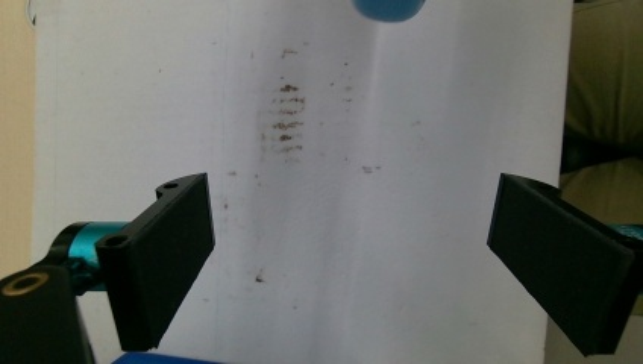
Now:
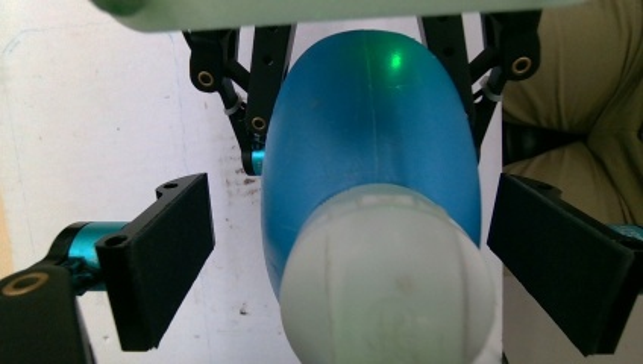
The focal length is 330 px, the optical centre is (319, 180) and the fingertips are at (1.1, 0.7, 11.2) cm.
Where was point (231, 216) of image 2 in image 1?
[261, 172]
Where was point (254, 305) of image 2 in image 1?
[271, 273]
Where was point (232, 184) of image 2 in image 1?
[268, 139]
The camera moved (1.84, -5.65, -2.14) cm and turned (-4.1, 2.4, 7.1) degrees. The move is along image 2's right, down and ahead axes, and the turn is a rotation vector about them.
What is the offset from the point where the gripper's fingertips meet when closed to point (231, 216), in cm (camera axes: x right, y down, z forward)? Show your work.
Same point in image 1: (261, 172)
Lens distortion: small
Without the rotation = (261, 172) rotated by (4.1, -2.4, -7.1) degrees = (244, 156)
Disparity in y = 156 − 216 = -60 px
Pixels from centre = 156 − 180 = -24 px
Depth = (focal length × move down − pixels from centre × move ahead) / disparity = (330 × (-5.65) − (-24) × (-2.14)) / (-60) = (-1864.5 − 51.36) / (-60) = -1915.86 / (-60) = 31.9 cm
Right of the camera = (x − centre x) × depth / focal length = (231 − 319) × 31.9 / 330 = -8.5 cm
Down from the camera = (y − centre y) × depth / focal length = (216 − 180) × 31.9 / 330 = 3.5 cm
From the fingertips = (right, down, depth) − fingertips = (-8.5, 3.5, 31.9) − (1.1, 0.7, 11.2) = (-9.6, 2.8, 20.7) cm
Between the fingers? no
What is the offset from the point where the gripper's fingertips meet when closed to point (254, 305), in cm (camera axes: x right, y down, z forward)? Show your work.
Same point in image 1: (271, 273)
Lens distortion: small
Without the rotation = (271, 273) rotated by (4.1, -2.4, -7.1) degrees = (268, 254)
Disparity in y = 254 − 305 = -51 px
Pixels from centre = 254 − 180 = 74 px
Depth = (focal length × move down − pixels from centre × move ahead) / disparity = (330 × (-5.65) − 74 × (-2.14)) / (-51) = (-1864.5 − (-158.36)) / (-51) = -1706.14 / (-51) = 33.5 cm
Right of the camera ≈ -6.7 cm
Down from the camera ≈ 12.8 cm
From the fingertips = (right, down, depth) − fingertips = (-6.7, 12.8, 33.5) − (1.1, 0.7, 11.2) = (-7.8, 12.1, 22.3) cm
Between the fingers? no
